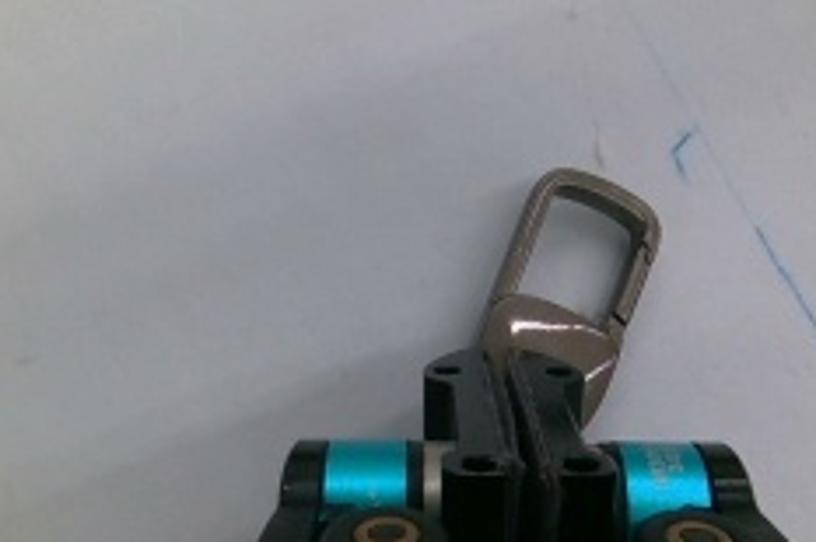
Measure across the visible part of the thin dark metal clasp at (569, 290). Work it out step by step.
True size ≈ 2.2 cm
Opposite edges: (501, 265), (632, 314)
Size in pixels = √((632 - 501)² + (314 - 265)²) = 140 px
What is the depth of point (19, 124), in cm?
12.3
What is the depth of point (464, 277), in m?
0.122
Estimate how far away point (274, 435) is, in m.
0.117
